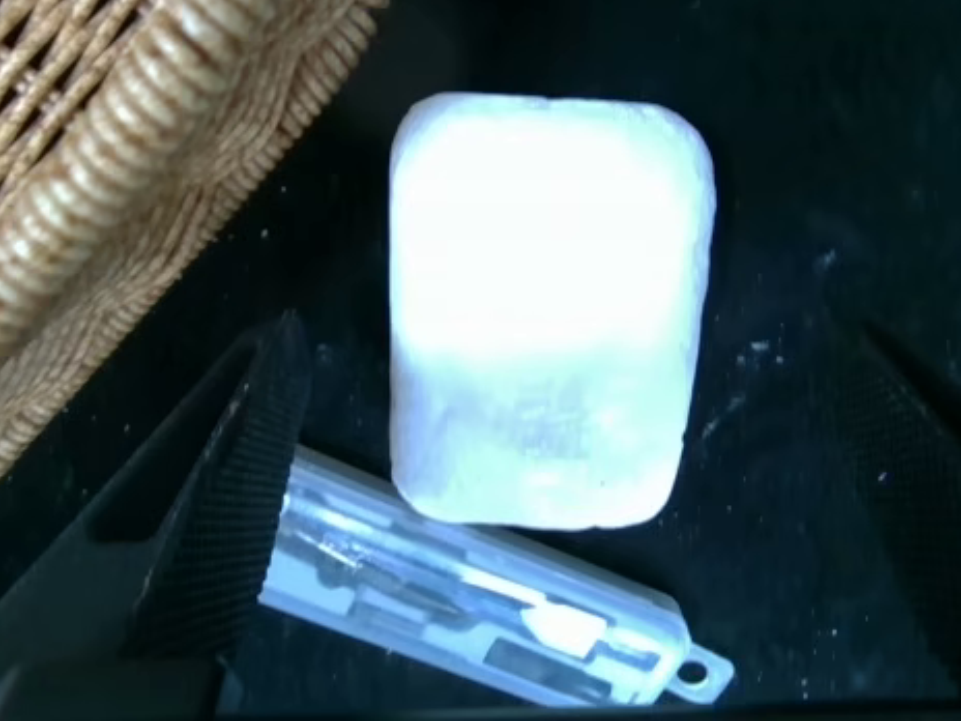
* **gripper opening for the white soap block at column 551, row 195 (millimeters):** 58
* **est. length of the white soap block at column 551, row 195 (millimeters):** 83
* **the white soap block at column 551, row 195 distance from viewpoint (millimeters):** 117
